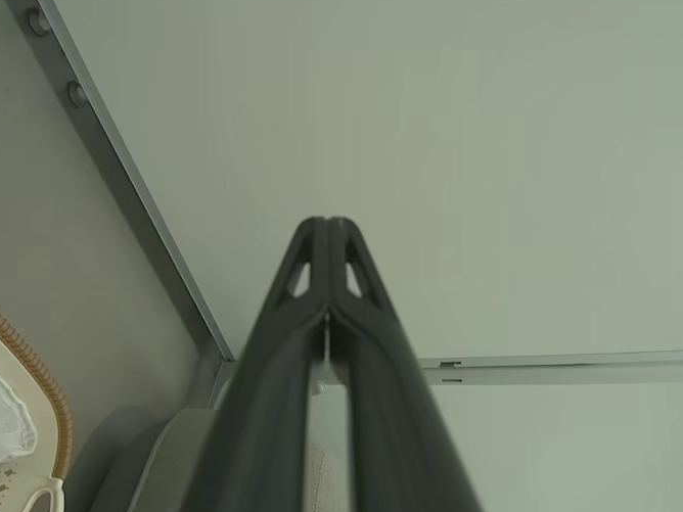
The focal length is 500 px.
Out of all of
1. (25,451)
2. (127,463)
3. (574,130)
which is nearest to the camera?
(25,451)

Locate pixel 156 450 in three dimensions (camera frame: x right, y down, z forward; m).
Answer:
(-0.240, 0.253, 0.661)

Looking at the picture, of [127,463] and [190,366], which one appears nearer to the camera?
[127,463]

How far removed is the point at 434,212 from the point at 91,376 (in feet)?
1.713

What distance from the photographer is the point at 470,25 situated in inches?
20.23

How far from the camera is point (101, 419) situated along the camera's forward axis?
704 millimetres

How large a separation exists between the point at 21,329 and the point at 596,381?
33.64 inches

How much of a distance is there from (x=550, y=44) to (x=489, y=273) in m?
0.333

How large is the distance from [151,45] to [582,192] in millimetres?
557

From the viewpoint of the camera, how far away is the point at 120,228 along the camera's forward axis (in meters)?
0.763

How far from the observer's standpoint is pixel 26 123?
59.2 centimetres

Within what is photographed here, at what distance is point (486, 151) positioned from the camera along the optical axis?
612 mm

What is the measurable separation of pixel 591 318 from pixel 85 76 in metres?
0.789

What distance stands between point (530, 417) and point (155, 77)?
2.766 ft

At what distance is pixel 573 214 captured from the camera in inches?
25.80

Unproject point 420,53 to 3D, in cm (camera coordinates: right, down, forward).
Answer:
(8.9, -22.5, 54.0)

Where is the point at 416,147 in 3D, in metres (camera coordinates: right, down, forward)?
(0.095, -0.136, 0.618)

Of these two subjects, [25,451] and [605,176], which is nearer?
[25,451]

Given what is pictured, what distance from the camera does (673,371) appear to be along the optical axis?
0.822 m

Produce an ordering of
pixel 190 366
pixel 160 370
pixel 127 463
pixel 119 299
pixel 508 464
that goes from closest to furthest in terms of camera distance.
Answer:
1. pixel 127 463
2. pixel 119 299
3. pixel 160 370
4. pixel 190 366
5. pixel 508 464

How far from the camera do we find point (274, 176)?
0.668 meters

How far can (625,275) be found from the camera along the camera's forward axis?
0.712m

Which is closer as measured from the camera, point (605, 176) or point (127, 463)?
point (605, 176)
